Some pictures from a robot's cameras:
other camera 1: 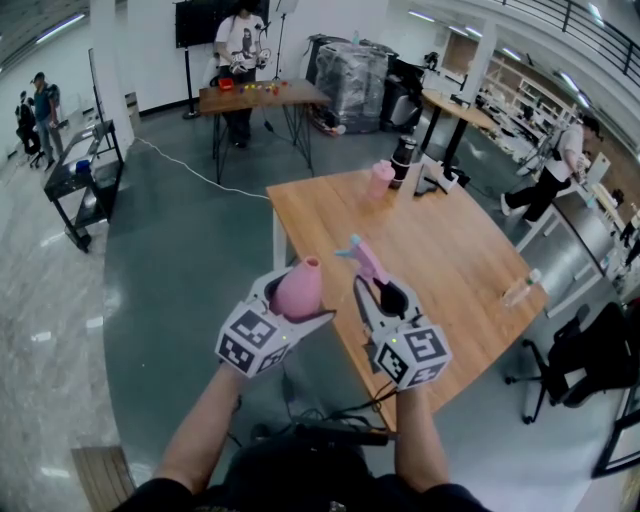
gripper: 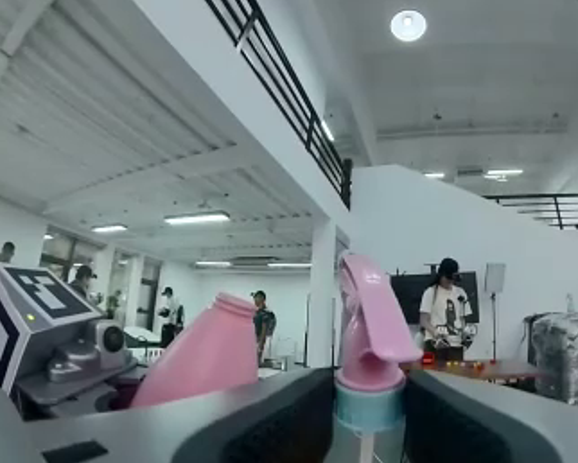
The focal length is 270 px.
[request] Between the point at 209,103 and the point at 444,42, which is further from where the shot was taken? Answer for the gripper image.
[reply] The point at 444,42 is further away.
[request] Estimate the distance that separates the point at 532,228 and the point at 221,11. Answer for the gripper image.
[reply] Approximately 4.22 metres.
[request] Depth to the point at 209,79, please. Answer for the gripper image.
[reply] The point at 209,79 sits about 1.65 metres away.
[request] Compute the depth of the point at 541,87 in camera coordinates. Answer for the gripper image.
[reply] Its depth is about 3.10 metres.
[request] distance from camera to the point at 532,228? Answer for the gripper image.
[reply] About 2.62 metres.
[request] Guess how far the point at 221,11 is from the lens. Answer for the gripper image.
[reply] The camera is 1.92 metres from the point at 221,11.
